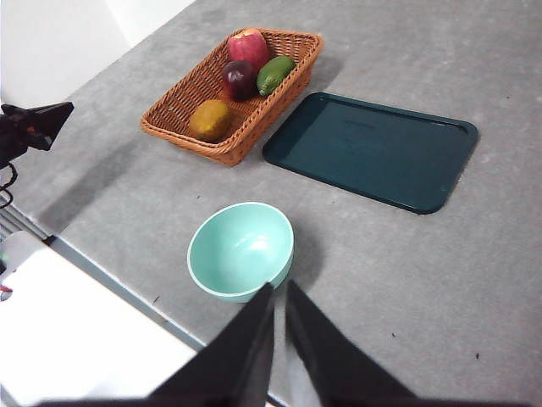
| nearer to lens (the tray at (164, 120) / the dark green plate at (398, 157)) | dark green plate |
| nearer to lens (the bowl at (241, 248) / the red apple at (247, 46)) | bowl |
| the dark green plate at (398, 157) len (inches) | 10.6 |
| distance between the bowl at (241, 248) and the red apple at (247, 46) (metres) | 0.370 |
